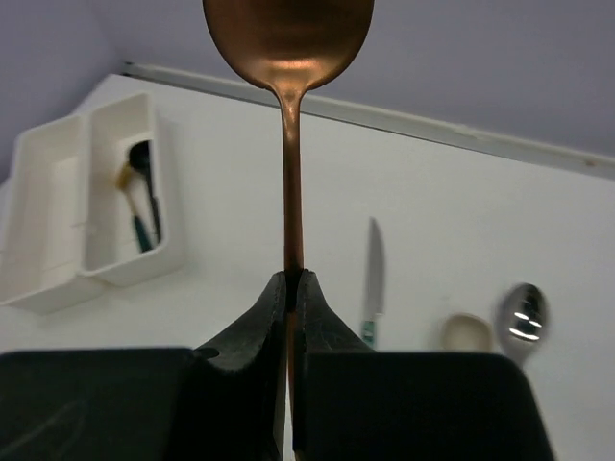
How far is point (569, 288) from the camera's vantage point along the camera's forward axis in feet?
1.149

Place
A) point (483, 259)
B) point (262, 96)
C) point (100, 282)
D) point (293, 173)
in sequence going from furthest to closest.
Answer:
point (262, 96)
point (100, 282)
point (483, 259)
point (293, 173)

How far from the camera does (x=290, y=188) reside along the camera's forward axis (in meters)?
0.134

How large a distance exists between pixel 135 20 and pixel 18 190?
0.327 meters

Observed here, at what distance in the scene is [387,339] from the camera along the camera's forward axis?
1.168ft

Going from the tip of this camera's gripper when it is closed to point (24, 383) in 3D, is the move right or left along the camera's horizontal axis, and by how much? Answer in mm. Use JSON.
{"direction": "left", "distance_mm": 19}

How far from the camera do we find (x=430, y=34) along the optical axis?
1.331ft

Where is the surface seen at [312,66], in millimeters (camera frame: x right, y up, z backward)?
(1, 54, -123)

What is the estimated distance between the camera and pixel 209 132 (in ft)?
1.795

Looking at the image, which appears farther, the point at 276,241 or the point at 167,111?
the point at 167,111

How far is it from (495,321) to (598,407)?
0.096 meters

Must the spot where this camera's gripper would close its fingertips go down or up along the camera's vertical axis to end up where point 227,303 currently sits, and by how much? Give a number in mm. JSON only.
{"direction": "down", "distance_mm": 56}

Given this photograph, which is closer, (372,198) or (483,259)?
(483,259)

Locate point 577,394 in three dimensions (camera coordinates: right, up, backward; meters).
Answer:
(0.219, -0.132, -0.307)

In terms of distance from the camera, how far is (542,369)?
1.052ft

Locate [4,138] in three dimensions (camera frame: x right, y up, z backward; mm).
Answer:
(-468, 145, -576)

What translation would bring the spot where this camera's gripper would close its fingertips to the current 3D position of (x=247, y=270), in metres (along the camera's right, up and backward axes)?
(-0.063, -0.022, -0.271)

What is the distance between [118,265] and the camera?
0.383 metres

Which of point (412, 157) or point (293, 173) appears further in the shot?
point (412, 157)

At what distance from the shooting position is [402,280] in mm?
383

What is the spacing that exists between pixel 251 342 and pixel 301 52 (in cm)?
9.1

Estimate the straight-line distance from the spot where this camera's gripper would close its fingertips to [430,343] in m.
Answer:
0.244

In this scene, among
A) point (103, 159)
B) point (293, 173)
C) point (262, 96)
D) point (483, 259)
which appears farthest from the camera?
point (262, 96)

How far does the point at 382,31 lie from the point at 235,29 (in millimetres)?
370

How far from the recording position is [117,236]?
46.7cm

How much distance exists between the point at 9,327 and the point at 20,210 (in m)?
0.141

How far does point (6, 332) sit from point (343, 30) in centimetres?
51.0
